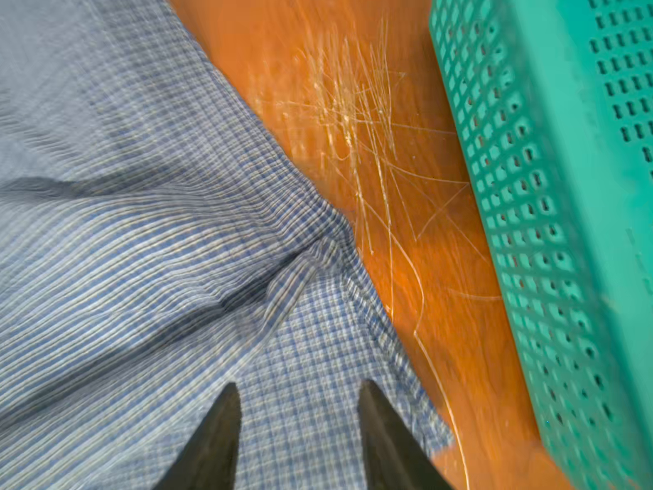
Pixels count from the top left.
To grab the teal basket at 608,292, should the gripper move toward the left or right side of the image? Return JSON. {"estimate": "right"}
To centre the teal basket at 608,292 by extending the frame, which side should I extend, right or left? Return JSON. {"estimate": "right"}
Measuring sideways from the cloth at 140,267, which edge of the frame, left or right, could a ruler reach in the shortest distance? Return JSON. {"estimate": "left"}
